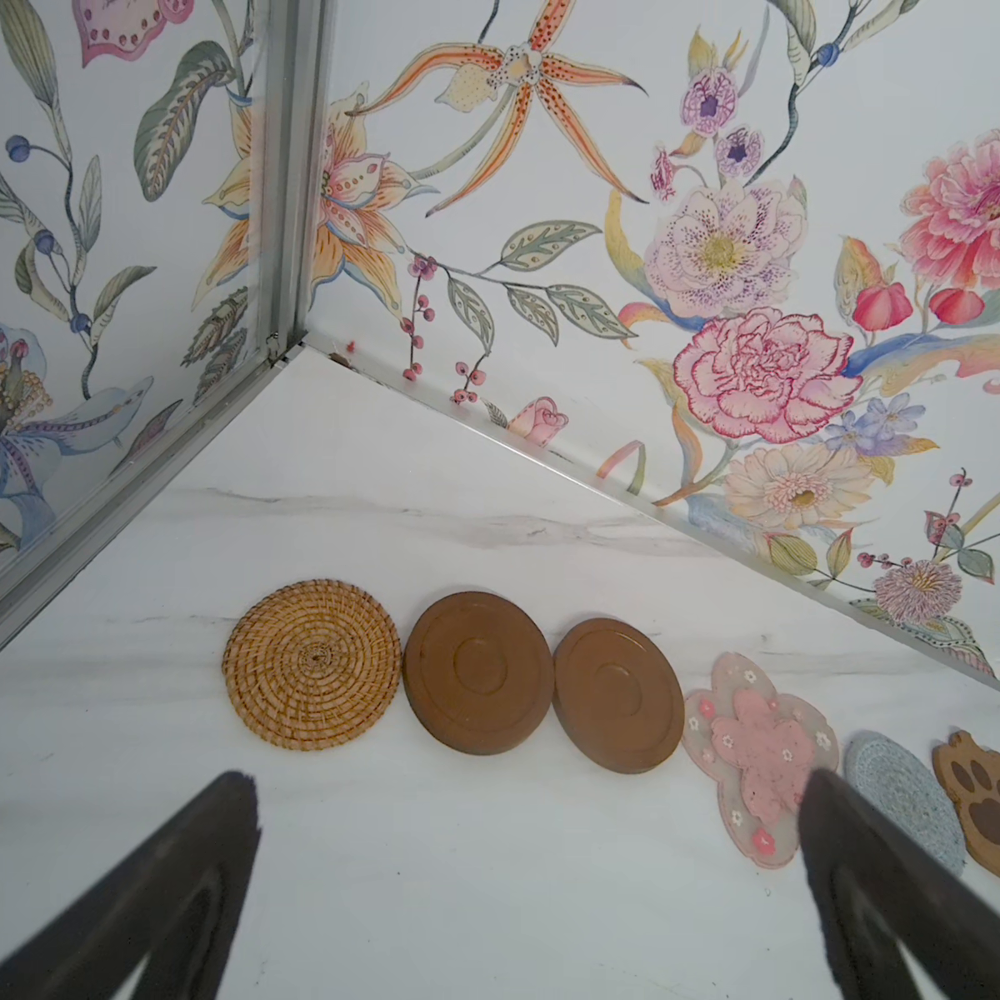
The left-right offset of the rattan coaster at 312,657 with respect to the end effector is 5 inches left.
The sideways correction needed to align the end effector with the pink flower coaster at 756,737 is 7 inches right.
For the fingertips to be even with the rattan coaster at 312,657, the arm must advance 9 inches.
The forward distance from the fingertips along the gripper's pointing direction to the pink flower coaster at 756,737 is 10 inches.
